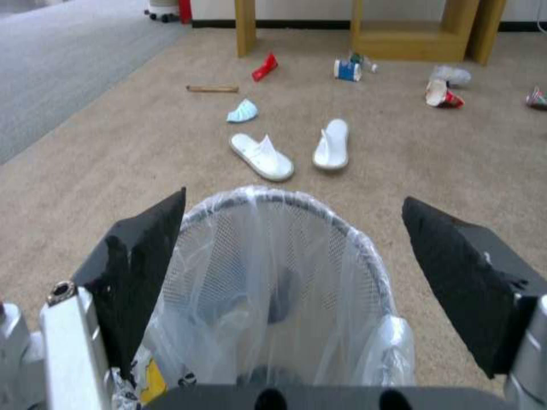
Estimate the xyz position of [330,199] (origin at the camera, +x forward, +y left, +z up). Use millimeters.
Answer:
(749, -150, 19)

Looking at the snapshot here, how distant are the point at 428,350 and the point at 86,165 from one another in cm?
101.6

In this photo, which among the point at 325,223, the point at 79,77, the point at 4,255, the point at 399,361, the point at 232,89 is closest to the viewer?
the point at 399,361

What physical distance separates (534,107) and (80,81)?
2092 mm

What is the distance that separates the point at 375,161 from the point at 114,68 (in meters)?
1.521

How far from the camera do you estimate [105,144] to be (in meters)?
0.986

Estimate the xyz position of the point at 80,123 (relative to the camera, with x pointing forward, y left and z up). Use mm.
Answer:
(1105, 789, 260)

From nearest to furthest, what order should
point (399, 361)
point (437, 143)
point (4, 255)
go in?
1. point (399, 361)
2. point (4, 255)
3. point (437, 143)

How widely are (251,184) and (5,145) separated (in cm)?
96.3

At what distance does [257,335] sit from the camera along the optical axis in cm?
39.7

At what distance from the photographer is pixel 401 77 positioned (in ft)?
4.365

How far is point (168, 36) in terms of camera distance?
6.683ft

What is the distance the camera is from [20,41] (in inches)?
81.50

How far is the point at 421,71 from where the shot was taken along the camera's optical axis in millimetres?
1382

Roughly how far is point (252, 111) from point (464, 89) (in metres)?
0.941

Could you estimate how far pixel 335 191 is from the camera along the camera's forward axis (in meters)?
0.770

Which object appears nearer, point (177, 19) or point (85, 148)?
point (85, 148)

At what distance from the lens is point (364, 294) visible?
266 mm

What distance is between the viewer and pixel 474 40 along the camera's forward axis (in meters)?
1.478

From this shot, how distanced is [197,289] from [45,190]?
30.60 inches

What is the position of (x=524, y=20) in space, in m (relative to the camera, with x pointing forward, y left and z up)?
(1.800, -1.627, 0.926)

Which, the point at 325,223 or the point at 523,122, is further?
the point at 523,122

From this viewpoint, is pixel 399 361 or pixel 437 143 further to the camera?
pixel 437 143
